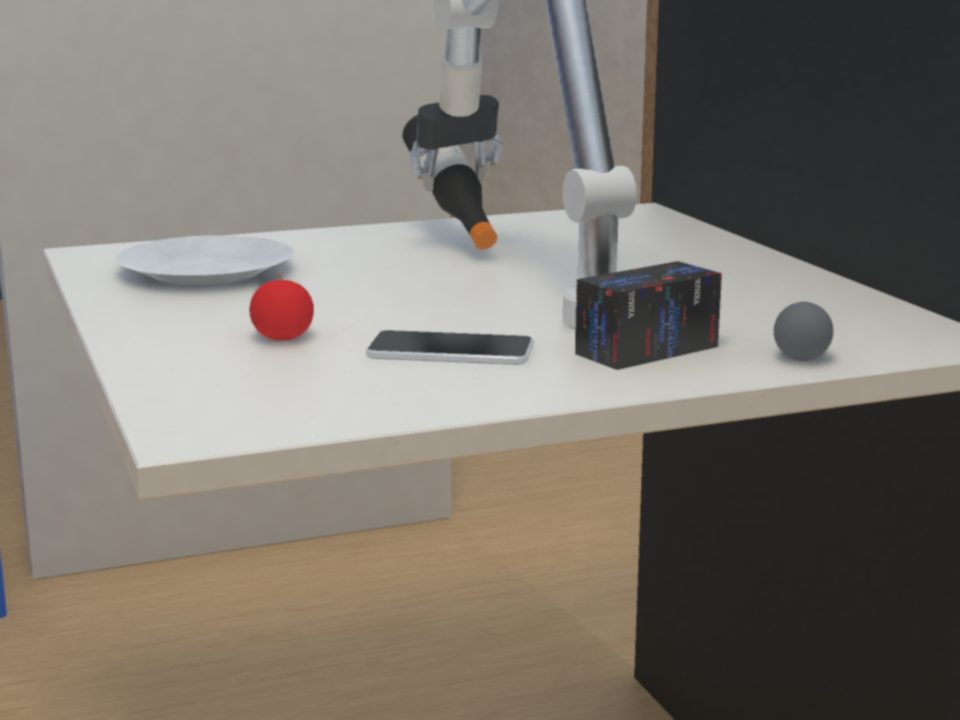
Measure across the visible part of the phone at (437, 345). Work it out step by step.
Actual size ≈ 15.7 cm
Endpoints: (370, 343), (530, 350)
Size in the image = sqrt((530 - 370)^2 + (350 - 343)^2) = 160 px
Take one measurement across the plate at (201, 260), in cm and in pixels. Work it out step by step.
Actual size ≈ 19.6 cm
Endpoints: (122, 265), (291, 255)
Size in the image = sqrt((291 - 122)^2 + (265 - 255)^2) = 169 px
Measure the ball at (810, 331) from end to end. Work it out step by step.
Actual size ≈ 5.6 cm
Endpoints: (773, 331), (833, 331)
Size in the image = 833 - 773 = 60 px
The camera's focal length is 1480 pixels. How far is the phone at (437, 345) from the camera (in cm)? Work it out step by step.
Depth = focal length * actual size / size in the image = 1480 * 15.7 / 160 = 145.2 cm
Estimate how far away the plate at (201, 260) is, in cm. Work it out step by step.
Depth = focal length * actual size / size in the image = 1480 * 19.6 / 169 = 171.6 cm
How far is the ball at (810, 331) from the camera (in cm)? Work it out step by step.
Depth = focal length * actual size / size in the image = 1480 * 5.6 / 60 = 138.1 cm
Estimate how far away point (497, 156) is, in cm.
185.8
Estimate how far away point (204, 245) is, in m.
1.834
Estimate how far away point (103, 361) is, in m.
1.418
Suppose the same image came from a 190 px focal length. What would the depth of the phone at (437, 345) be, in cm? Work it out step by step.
Depth = focal length * actual size / size in the image = 190 * 15.7 / 160 = 18.6 cm
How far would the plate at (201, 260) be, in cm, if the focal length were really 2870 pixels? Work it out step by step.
Depth = focal length * actual size / size in the image = 2870 * 19.6 / 169 = 332.9 cm
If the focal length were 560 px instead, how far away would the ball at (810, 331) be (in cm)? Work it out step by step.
Depth = focal length * actual size / size in the image = 560 * 5.6 / 60 = 52.3 cm
